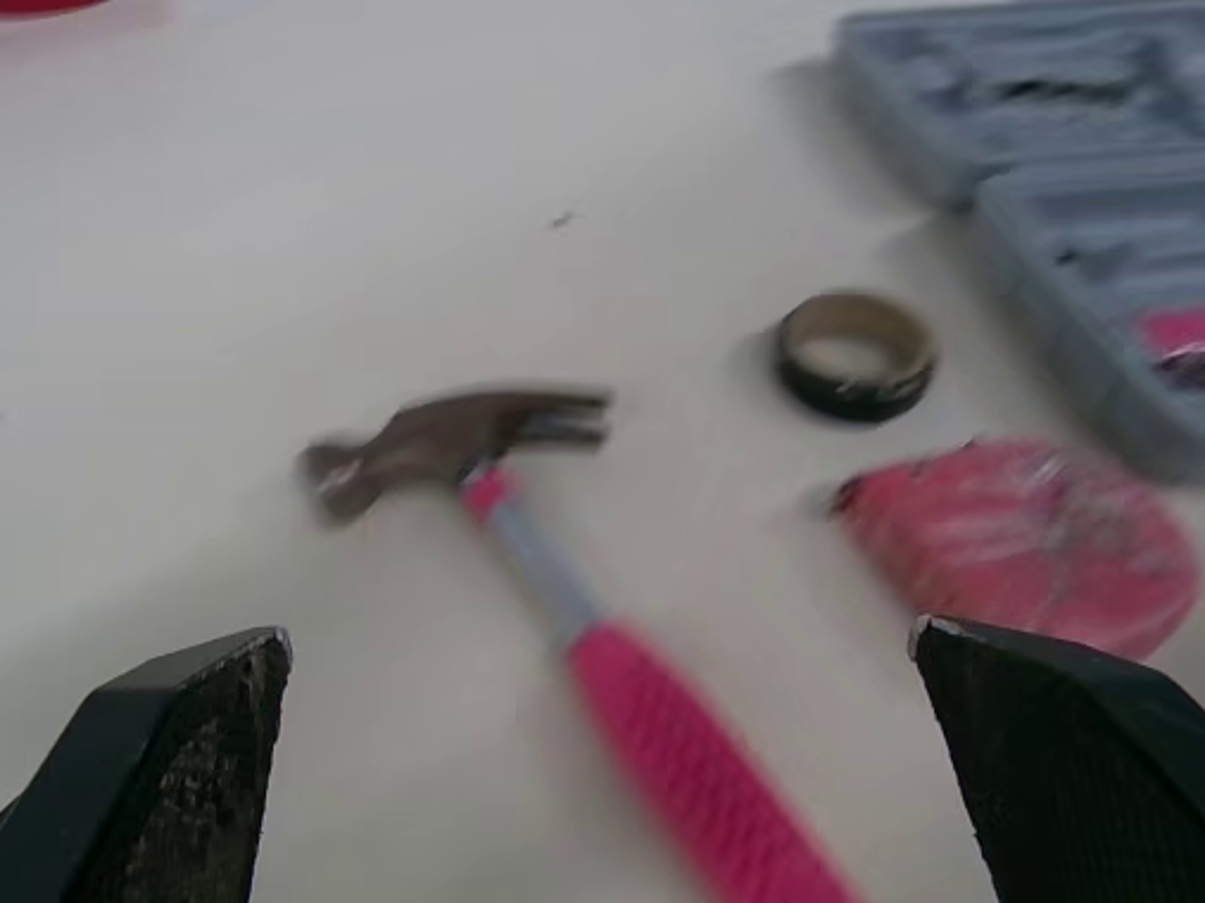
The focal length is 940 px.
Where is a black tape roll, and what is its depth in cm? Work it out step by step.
Location: (873, 321)
Opposite edges: (779, 331), (930, 381)
Size in pixels = sqrt((930 - 779)^2 + (381 - 331)^2) = 159 px
Real size: about 3.8 cm
Distance from the camera = focal length * real size / size in pixels = 940 * 3.8 / 159 = 22.5 cm
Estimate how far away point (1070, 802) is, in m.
0.076
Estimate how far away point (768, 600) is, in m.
0.196
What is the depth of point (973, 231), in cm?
27.7
